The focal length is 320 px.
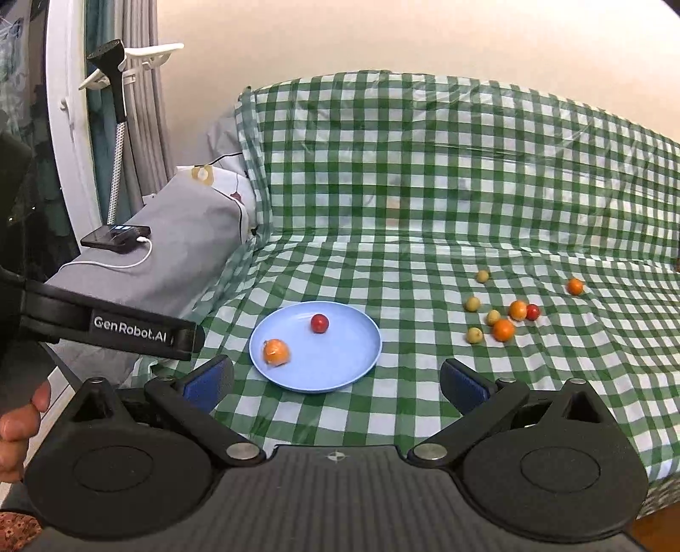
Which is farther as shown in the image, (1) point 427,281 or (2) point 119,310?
(1) point 427,281

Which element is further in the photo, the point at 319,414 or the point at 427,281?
the point at 427,281

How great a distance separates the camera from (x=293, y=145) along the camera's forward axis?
2.484ft

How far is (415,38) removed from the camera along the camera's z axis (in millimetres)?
697

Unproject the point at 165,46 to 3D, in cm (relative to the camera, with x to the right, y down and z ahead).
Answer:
(-46.2, -63.7, 57.8)

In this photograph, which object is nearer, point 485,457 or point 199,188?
point 485,457

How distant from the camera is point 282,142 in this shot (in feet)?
2.485

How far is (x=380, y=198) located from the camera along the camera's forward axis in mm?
779

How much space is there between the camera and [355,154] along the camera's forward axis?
0.745 meters

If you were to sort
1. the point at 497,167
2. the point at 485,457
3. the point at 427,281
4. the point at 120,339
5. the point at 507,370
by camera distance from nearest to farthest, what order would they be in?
the point at 485,457 → the point at 120,339 → the point at 507,370 → the point at 427,281 → the point at 497,167

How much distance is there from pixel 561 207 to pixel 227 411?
34.64 inches

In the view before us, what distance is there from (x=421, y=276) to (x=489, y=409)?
1.948 ft

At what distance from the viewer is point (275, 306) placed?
575 millimetres

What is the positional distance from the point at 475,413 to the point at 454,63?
97.5 cm

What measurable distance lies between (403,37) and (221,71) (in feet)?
1.972

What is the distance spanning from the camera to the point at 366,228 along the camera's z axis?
81.8cm

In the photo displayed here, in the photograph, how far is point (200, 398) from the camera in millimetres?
100

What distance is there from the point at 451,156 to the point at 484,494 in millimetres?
794

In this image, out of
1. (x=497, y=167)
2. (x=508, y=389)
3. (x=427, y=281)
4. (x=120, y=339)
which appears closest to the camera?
(x=508, y=389)

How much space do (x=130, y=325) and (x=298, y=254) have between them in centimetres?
60.7

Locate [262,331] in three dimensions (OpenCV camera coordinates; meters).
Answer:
(-0.120, 0.075, 0.492)

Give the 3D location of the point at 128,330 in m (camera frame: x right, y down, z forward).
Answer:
(-0.100, 0.022, 0.128)

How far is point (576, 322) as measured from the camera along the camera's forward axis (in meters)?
0.486
